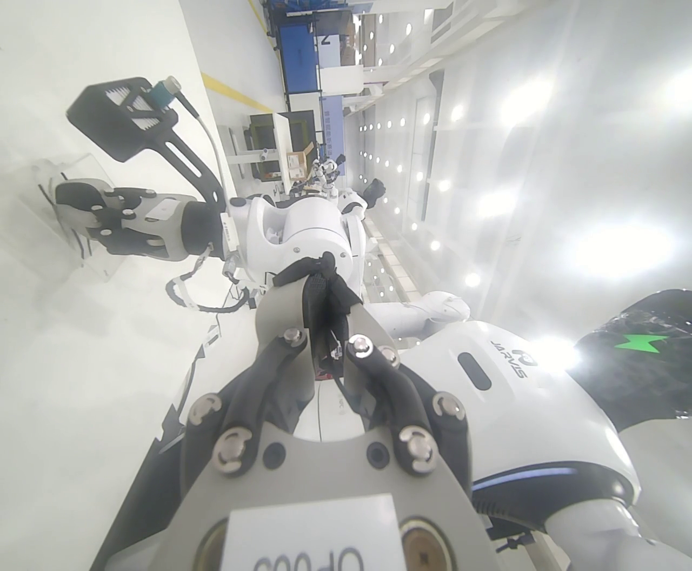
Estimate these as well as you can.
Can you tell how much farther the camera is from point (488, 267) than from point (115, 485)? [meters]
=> 4.313
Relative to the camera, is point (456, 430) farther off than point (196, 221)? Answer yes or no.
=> no
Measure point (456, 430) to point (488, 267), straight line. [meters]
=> 5.389
